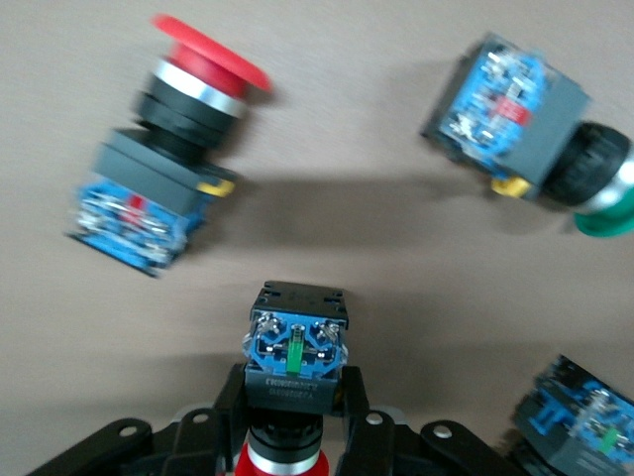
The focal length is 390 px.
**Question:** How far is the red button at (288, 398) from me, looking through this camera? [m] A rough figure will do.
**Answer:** 0.13 m

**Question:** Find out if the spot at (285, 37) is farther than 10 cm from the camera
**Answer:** yes

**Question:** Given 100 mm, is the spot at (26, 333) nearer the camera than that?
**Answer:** no

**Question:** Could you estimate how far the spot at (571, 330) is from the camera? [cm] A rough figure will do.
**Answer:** 17 cm

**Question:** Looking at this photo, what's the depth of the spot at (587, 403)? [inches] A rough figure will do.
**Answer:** 6 in

